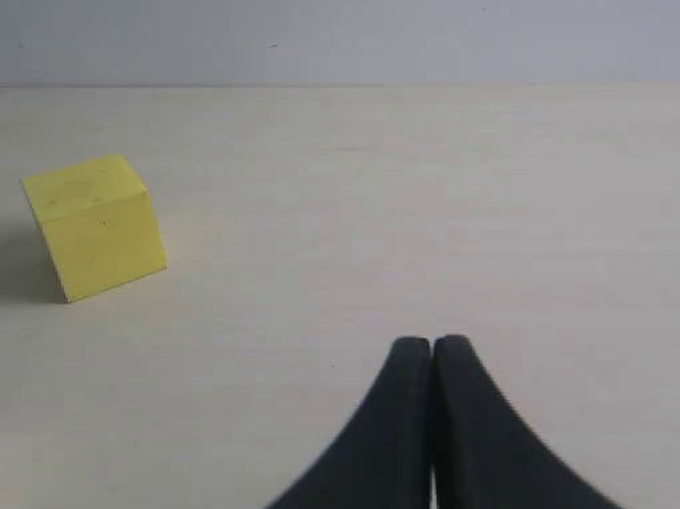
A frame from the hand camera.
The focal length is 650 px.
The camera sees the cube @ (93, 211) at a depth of 38.2 centimetres.
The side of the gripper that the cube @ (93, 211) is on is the left.
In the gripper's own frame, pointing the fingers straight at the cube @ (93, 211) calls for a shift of 19.0 centimetres left and 6.4 centimetres down.
